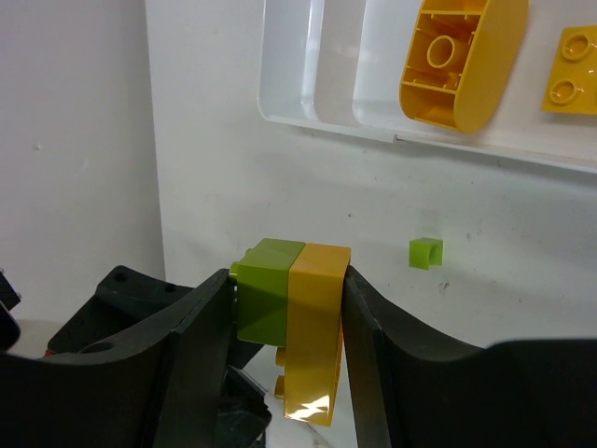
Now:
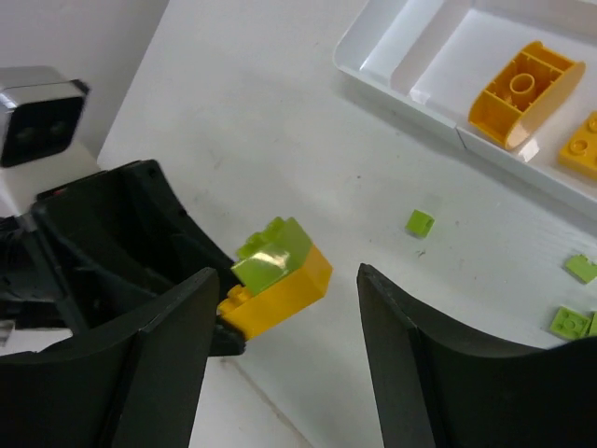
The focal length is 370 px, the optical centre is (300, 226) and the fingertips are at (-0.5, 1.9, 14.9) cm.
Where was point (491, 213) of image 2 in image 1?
[501, 211]
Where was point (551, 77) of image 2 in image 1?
[471, 26]
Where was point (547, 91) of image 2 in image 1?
[472, 47]
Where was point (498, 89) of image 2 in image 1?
[418, 72]
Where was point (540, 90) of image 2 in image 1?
[465, 49]
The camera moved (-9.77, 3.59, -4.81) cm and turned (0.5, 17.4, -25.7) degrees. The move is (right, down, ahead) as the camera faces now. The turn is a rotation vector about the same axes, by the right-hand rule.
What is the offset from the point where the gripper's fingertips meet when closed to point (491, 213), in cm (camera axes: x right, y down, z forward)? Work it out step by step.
Same point in image 1: (501, 211)
Lens distortion: small
Without the rotation = (501, 211) rotated by (-0.5, -17.4, 25.7) degrees = (364, 272)
Shift in x = 364 − 491 = -127 px
Pixels from centre = 364 − 300 = 64 px
Depth = (focal length × move right − pixels from centre × move ahead) ÷ shift = (370 × (-9.77) − 64 × (-4.81)) ÷ (-127) = (-3614.9 − (-307.84)) ÷ (-127) = -3307.06 ÷ (-127) = 26.0 cm
Right of the camera = (x − centre x) × depth ÷ focal length = (491 − 300) × 26.0 ÷ 370 = 13.4 cm
Down from the camera = (y − centre y) × depth ÷ focal length = (213 − 226) × 26.0 ÷ 370 = -0.9 cm
From the fingertips = (right, down, depth) − fingertips = (13.4, -0.9, 26.0) − (-0.5, 1.9, 14.9) = (13.9, -2.8, 11.1) cm
Is that point where the fingertips would close? no
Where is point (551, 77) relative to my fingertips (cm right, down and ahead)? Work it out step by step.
Same point in image 1: (471, 26)
Lens distortion: small
Without the rotation = (471, 26) rotated by (-0.5, -17.4, 25.7) degrees = (410, 112)
Shift in x = 410 − 551 = -141 px
Pixels from centre = 410 − 300 = 110 px
Depth = (focal length × move right − pixels from centre × move ahead) ÷ shift = (370 × (-9.77) − 110 × (-4.81)) ÷ (-141) = (-3614.9 − (-529.1)) ÷ (-141) = -3085.8 ÷ (-141) = 21.9 cm
Right of the camera ≈ 15.2 cm
Down from the camera ≈ -8.9 cm
From the fingertips = (right, down, depth) − fingertips = (15.2, -8.9, 21.9) − (-0.5, 1.9, 14.9) = (15.7, -10.8, 7.0) cm
Is that point where the fingertips would close? no
